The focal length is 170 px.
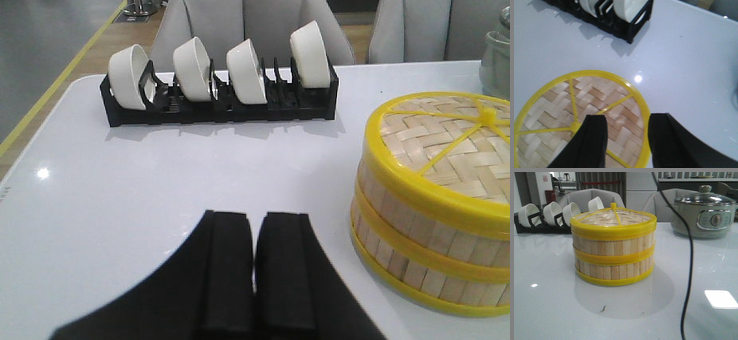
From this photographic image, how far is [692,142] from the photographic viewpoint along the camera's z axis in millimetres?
79

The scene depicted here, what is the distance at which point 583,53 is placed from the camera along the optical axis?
1.593 ft

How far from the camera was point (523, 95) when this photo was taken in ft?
1.415

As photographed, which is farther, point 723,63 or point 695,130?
point 723,63

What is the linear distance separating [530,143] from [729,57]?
0.499 m

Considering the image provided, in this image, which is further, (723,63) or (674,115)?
(723,63)

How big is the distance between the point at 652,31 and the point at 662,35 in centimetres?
3.1

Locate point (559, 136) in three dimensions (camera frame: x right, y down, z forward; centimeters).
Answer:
(-9.0, 7.7, 23.7)

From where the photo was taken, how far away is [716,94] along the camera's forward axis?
427mm

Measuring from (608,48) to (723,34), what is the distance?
338mm

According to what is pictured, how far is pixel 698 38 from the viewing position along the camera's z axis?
0.501 meters

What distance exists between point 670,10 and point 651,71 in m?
0.227

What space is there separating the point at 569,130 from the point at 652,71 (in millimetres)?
280

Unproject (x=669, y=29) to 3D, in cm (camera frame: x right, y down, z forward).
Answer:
(13.3, -15.2, 51.8)

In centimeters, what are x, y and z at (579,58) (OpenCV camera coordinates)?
(-12.5, -6.0, 48.0)

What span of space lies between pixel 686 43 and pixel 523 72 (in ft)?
1.489

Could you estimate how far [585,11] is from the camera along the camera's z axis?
51.2cm

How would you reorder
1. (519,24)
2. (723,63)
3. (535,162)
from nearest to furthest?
(535,162), (723,63), (519,24)

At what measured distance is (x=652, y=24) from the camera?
526mm

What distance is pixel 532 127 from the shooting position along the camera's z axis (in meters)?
0.255

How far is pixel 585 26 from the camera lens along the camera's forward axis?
52.9 cm

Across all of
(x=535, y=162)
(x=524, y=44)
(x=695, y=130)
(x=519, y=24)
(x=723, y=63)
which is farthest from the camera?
(x=519, y=24)

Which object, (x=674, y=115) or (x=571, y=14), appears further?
(x=571, y=14)
